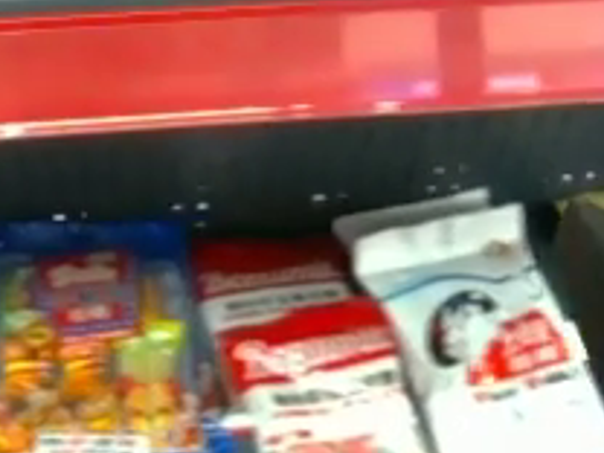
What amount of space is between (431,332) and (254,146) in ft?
0.648

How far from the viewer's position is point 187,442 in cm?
63.4

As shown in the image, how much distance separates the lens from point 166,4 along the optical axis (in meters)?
0.317

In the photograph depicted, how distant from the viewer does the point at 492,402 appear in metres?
0.694

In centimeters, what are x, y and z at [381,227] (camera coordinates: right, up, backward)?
(6.0, -0.3, -78.4)

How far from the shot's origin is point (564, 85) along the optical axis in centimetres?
36.0

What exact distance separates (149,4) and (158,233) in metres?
0.457

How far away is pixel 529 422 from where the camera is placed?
695mm

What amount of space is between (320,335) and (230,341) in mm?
64

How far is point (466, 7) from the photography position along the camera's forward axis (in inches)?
13.49

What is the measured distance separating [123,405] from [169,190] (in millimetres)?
199

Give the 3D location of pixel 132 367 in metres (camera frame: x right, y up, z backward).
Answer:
(-0.121, -0.101, -0.666)

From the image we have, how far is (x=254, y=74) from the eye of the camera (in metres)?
0.329

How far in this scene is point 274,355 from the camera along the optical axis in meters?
0.679

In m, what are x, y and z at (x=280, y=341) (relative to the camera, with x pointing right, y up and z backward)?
(-0.018, -0.083, -0.689)

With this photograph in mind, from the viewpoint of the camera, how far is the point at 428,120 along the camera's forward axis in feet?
2.605

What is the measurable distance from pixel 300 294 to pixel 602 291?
61.8 centimetres

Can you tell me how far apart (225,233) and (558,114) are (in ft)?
0.936
